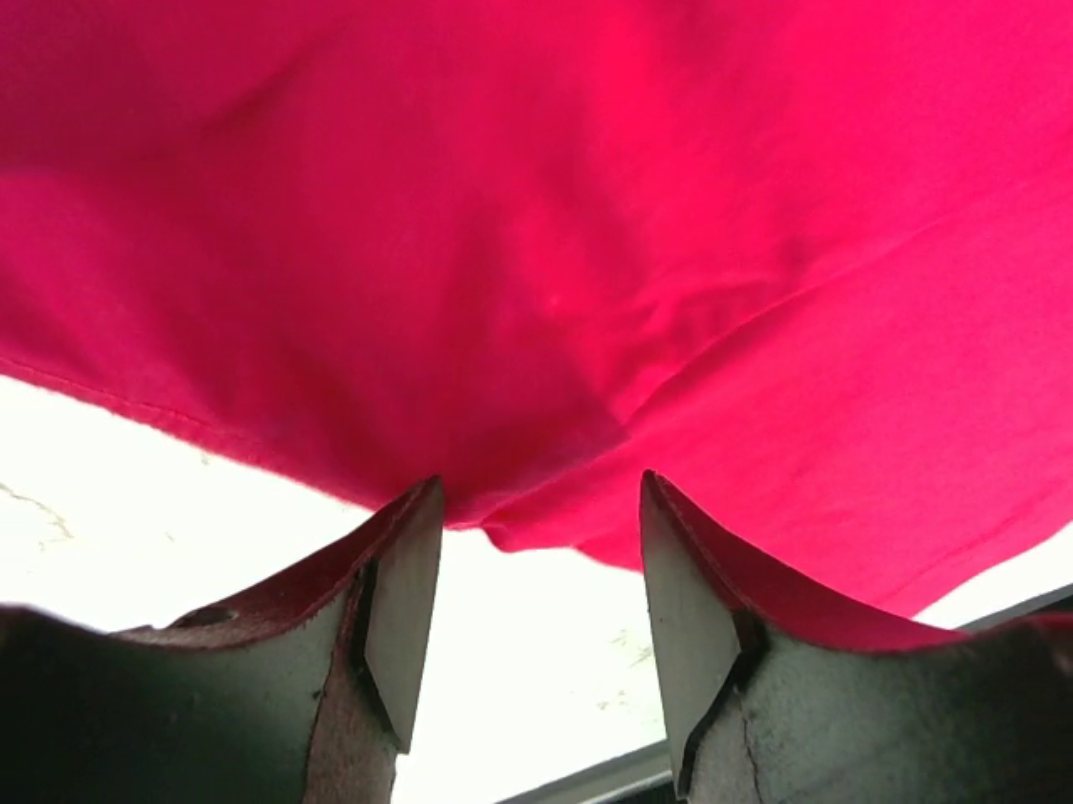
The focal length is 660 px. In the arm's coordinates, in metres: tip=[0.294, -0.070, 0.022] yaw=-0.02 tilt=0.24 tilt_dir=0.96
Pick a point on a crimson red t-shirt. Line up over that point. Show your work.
Crimson red t-shirt: pixel (530, 252)
Where the gripper would land: (535, 468)
Gap right in the picture ≈ 0.000 m
Gap up in the picture ≈ 0.053 m
Picture right, in the arm's axes = (cos(yaw), sin(yaw)) = (cos(-0.02), sin(-0.02)) = (1.000, -0.020)
Picture up, in the arm's axes = (-sin(yaw), cos(yaw)) = (0.020, 1.000)
Move = gap right × picture right + gap up × picture up = 0.000 × (1.000, -0.020) + 0.053 × (0.020, 1.000) = (0.001, 0.053) m
Goal = tip + move = (0.294, -0.070) + (0.001, 0.053) = (0.295, -0.017) m
Length of the move = √(0.001² + 0.053²) = 0.053 m
Lined up to begin with (within 0.02 m)? 0.053 ≥ 0.02, so no
